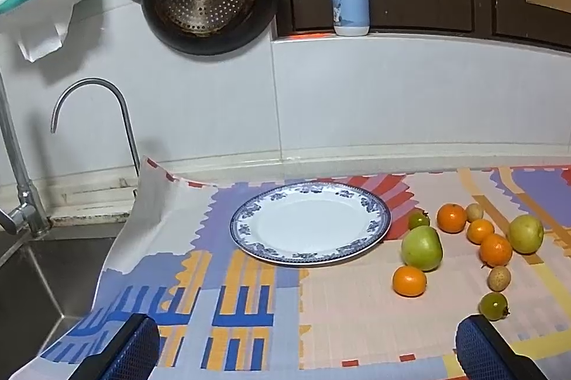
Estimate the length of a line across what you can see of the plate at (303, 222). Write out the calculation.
Real size ≈ 21.5 cm
Opposite edges: (231, 233), (390, 213)
Apparent size = √((390 − 231)² + (233 − 213)²) = 160 px
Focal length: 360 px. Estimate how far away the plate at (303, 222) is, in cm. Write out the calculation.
Distance from the camera = focal length × real size / apparent size = 360 × 21.5 / 160 = 48.4 cm
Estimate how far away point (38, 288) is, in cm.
45.1
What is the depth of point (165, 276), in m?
0.411
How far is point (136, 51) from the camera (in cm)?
51.1
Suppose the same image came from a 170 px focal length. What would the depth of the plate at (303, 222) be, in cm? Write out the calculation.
Distance from the camera = focal length × real size / apparent size = 170 × 21.5 / 160 = 22.8 cm
